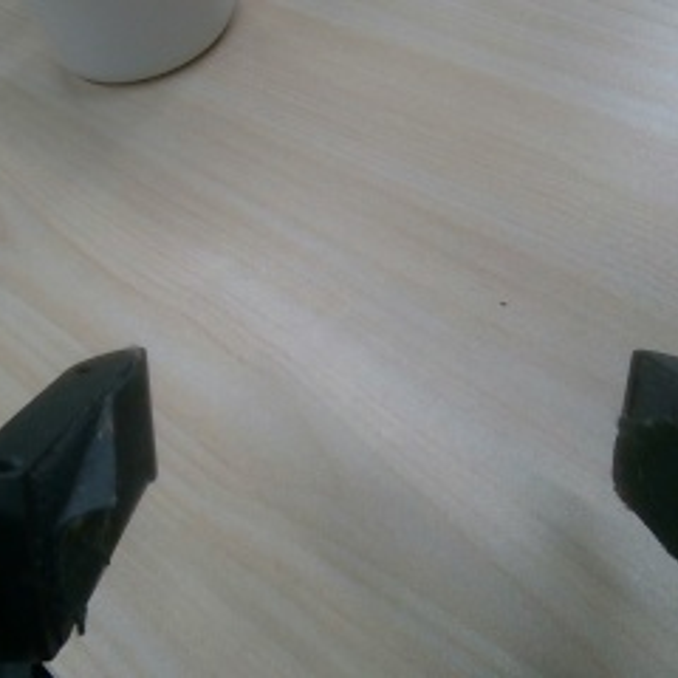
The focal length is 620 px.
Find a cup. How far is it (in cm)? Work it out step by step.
Location: (122, 40)
Endpoints: (52, 40), (213, 40)
Size in the image = 213 - 52 = 161 px
Actual size: about 5.5 cm
Distance = focal length * actual size / size in the image = 620 * 5.5 / 161 = 21.2 cm
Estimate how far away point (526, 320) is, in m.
0.15
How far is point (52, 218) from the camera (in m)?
0.18
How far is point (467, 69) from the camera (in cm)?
19.2
